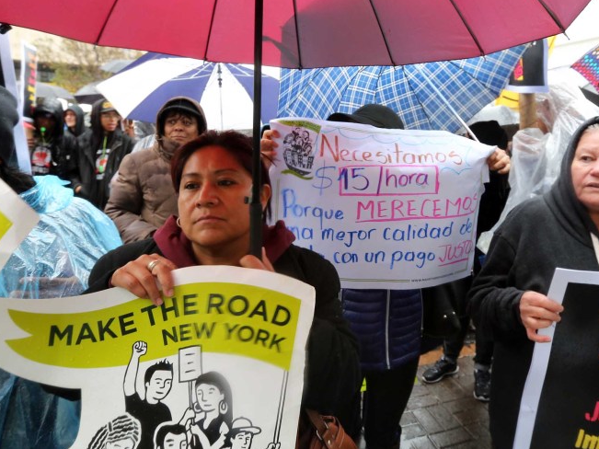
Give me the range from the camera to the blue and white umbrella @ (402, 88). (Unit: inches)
approx. 90.4 inches

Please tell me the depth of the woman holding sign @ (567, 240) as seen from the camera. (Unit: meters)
approx. 1.431 meters

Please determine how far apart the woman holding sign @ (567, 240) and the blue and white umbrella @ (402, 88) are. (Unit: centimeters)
approx. 103.4 centimeters

